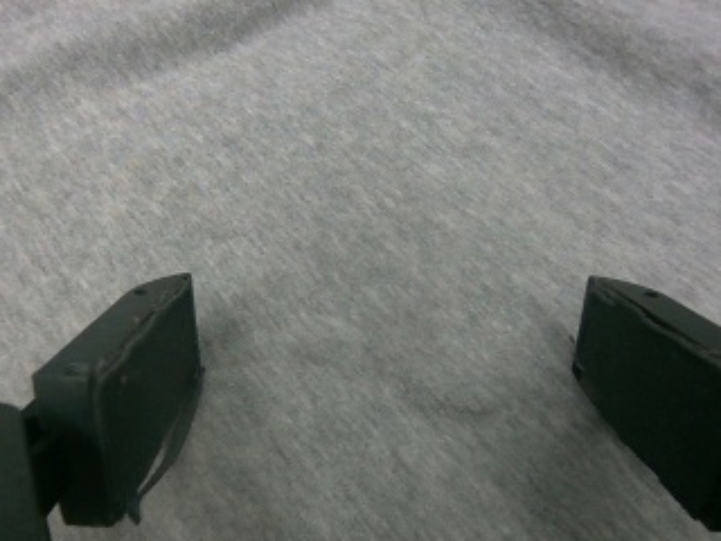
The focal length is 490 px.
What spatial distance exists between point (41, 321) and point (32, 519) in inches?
2.87

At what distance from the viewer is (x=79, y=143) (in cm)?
12.7

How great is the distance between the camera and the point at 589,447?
95mm

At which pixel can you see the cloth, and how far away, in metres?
(350, 170), 0.124 metres

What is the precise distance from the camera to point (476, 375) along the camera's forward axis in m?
0.10

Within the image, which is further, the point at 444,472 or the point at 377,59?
the point at 377,59

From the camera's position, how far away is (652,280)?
111mm

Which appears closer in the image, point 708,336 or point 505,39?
point 708,336

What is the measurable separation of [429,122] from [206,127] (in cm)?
6.0

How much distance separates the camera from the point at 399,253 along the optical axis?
0.11m

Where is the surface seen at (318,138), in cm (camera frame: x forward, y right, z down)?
(12.8, -1.1, -3.5)

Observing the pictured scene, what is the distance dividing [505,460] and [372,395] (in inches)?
1.09

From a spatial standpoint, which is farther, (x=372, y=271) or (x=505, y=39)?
(x=505, y=39)

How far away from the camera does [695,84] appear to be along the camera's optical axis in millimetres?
134

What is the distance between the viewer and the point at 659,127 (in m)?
0.13

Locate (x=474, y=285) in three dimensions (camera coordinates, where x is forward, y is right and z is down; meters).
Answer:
(0.110, 0.025, 0.003)

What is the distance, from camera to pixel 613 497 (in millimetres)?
91

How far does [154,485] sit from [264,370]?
2.9cm
